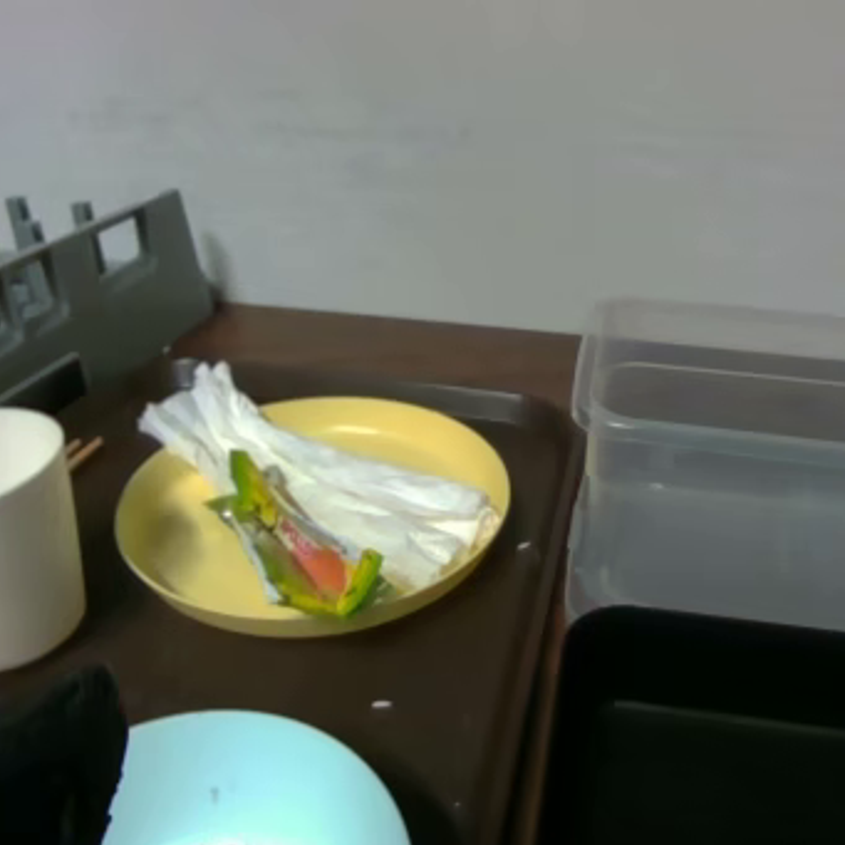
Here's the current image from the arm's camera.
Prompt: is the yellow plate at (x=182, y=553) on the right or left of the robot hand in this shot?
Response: left

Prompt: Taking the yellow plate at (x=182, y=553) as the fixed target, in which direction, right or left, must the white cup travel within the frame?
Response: right

